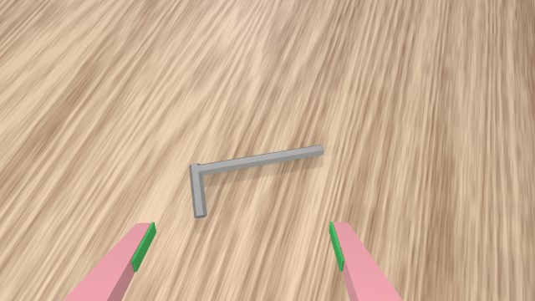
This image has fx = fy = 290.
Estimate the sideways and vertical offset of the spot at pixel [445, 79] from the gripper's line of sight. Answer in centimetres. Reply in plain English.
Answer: About 13.8 centimetres right and 3.1 centimetres up.
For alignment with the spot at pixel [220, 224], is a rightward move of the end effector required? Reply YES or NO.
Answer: NO
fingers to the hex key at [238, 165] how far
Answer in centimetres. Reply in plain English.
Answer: Distance is 5.7 centimetres.
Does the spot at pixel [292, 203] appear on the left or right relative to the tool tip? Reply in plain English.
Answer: Looks like right.
